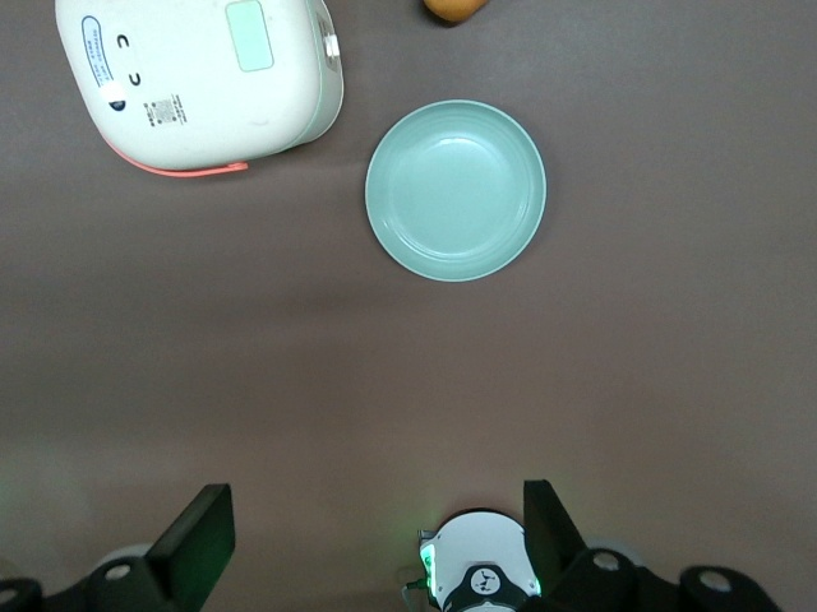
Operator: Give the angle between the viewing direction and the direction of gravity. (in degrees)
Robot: 20 deg
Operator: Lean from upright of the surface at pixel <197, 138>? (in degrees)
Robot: 66 deg
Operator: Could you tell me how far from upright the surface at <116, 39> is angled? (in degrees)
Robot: 88 deg
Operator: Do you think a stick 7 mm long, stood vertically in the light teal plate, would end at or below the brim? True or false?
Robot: True
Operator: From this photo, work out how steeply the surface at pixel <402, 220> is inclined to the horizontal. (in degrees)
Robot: 7 deg
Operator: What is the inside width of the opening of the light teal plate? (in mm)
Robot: 184 mm
